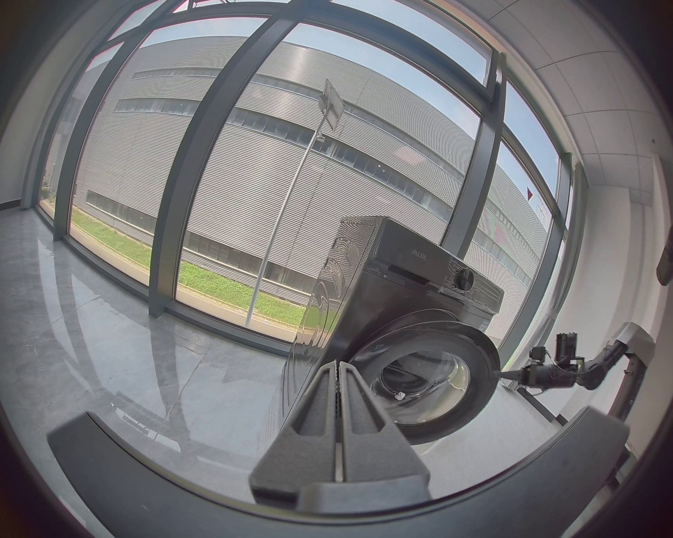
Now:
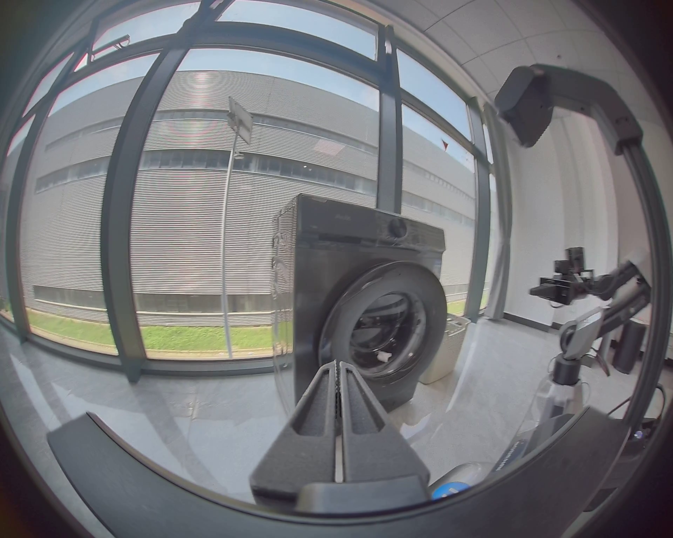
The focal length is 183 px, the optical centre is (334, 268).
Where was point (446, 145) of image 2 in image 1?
[530, 195]
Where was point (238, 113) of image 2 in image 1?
[331, 97]
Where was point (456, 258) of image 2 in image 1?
[499, 315]
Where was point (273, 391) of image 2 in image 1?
[279, 375]
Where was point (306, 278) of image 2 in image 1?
[361, 301]
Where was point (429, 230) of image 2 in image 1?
[491, 290]
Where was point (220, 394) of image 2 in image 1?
[230, 359]
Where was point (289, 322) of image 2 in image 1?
[326, 333]
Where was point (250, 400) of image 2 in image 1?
[255, 375]
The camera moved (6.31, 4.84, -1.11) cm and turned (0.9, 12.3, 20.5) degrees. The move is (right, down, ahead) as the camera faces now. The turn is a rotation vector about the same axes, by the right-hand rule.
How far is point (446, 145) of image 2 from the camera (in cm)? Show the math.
In image 1: (530, 195)
Lens distortion: too large to triangulate
Depth by eye ≈ 139.8 cm
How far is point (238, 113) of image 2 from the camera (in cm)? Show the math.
In image 1: (331, 97)
Lens distortion: too large to triangulate
Depth by eye ≈ 73.4 cm
